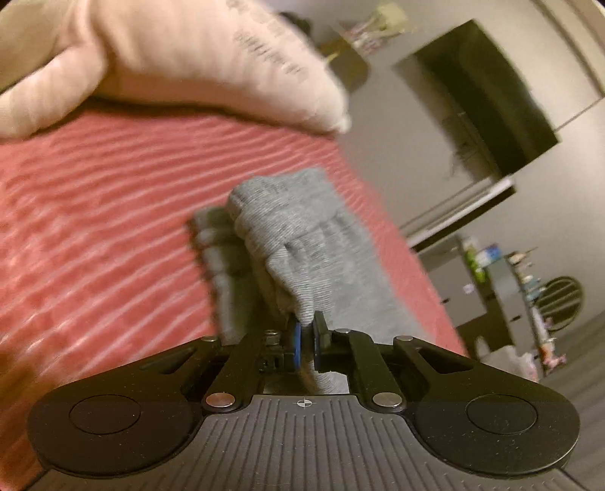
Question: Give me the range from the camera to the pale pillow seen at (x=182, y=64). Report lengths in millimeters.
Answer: About 195 millimeters.

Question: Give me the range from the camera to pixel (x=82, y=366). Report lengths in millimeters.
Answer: About 105 millimeters.

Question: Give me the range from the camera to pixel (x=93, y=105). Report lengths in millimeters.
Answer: About 180 millimeters.

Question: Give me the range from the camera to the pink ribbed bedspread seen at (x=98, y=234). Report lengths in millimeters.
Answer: About 144 millimeters.

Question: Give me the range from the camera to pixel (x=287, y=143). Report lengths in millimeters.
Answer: About 378 millimeters.

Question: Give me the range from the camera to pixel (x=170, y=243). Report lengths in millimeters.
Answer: About 179 millimeters.

